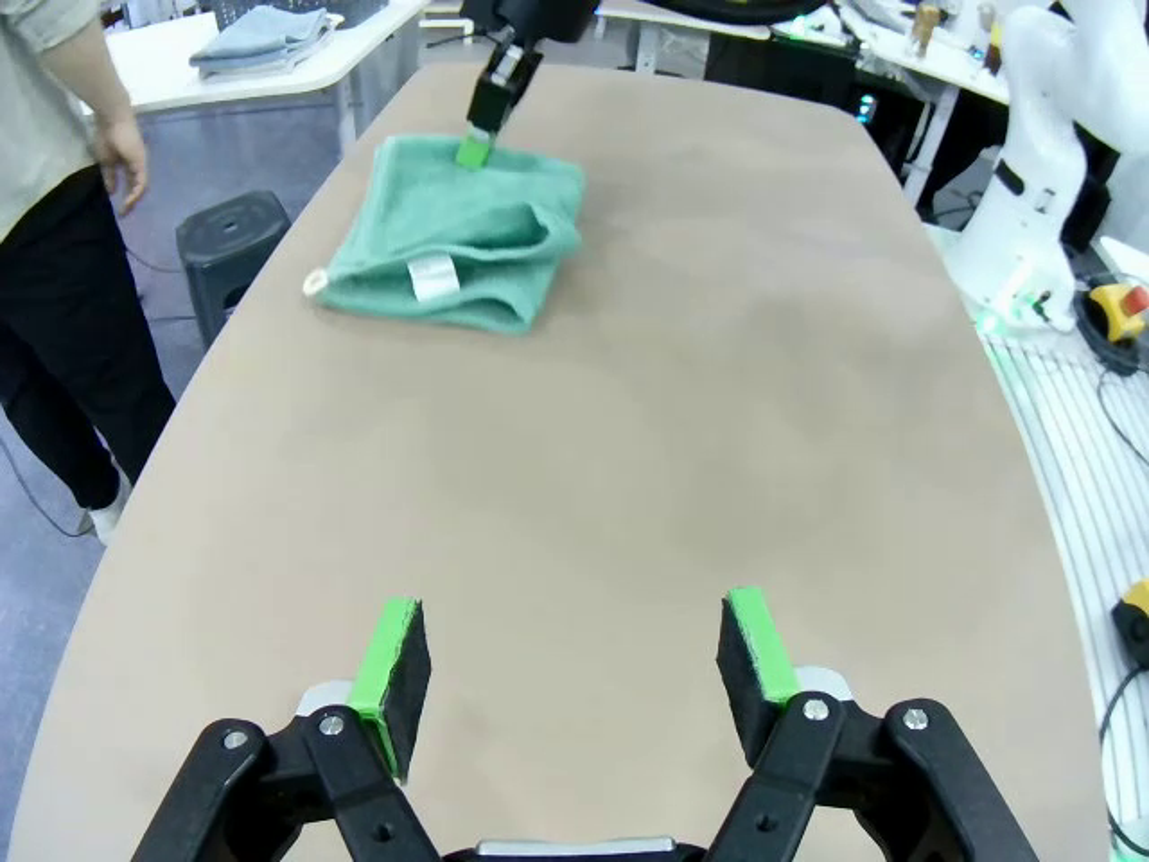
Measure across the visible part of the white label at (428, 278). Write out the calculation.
Real size ≈ 3.1 cm
Edges: (411, 283), (455, 272)
Size in the image = √((455 - 411)² + (283 - 272)²) = 45 px
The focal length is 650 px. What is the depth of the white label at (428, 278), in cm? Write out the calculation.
Depth = focal length · real size / size in the image = 650 · 3.1 / 45 = 44.8 cm
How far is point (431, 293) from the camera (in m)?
0.43
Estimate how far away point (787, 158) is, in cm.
64.5
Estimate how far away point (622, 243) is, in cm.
51.1
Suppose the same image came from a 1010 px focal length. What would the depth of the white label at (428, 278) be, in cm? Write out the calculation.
Depth = focal length · real size / size in the image = 1010 · 3.1 / 45 = 69.6 cm
